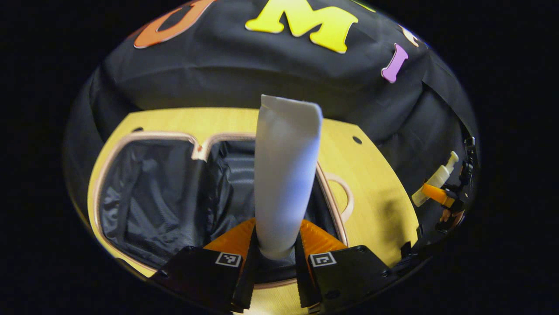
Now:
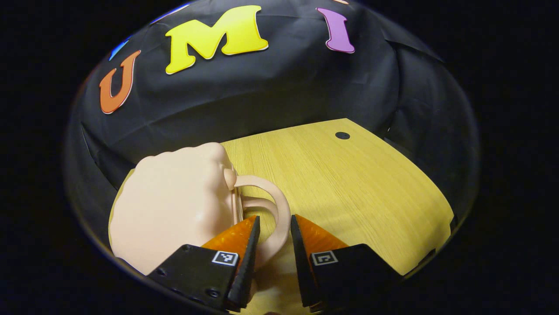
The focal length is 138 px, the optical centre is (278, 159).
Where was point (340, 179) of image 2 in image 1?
[356, 170]
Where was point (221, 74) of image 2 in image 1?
[298, 53]
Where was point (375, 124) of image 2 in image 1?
[374, 138]
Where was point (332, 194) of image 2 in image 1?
[353, 179]
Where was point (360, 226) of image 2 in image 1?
[367, 202]
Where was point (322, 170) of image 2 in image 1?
[345, 160]
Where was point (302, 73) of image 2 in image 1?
[352, 83]
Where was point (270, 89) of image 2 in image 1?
[325, 84]
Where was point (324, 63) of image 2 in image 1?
[370, 81]
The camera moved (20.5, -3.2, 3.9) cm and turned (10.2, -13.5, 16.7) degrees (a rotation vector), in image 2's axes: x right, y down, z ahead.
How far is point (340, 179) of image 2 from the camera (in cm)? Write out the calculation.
Same point in image 1: (356, 170)
Lens distortion: too large to triangulate
Depth by eye ≈ 27.4 cm
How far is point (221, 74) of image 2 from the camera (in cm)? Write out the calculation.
Same point in image 1: (298, 53)
Lens distortion: too large to triangulate
Depth by eye ≈ 30.6 cm
